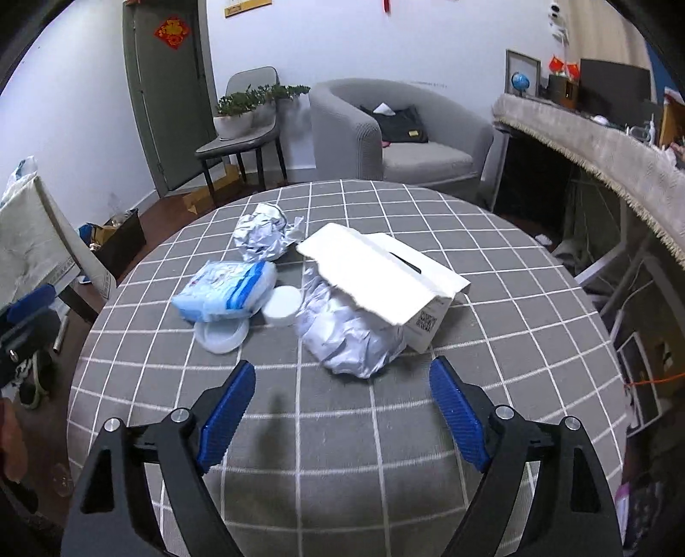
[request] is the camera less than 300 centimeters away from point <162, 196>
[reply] Yes
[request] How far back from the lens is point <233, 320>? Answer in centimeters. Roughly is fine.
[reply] 16 centimeters
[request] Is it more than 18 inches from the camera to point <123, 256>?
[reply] Yes
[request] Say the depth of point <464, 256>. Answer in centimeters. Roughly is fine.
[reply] 21 centimeters
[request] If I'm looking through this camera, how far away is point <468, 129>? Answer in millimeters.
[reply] 889 millimeters
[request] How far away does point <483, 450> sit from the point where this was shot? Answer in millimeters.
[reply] 57 millimeters
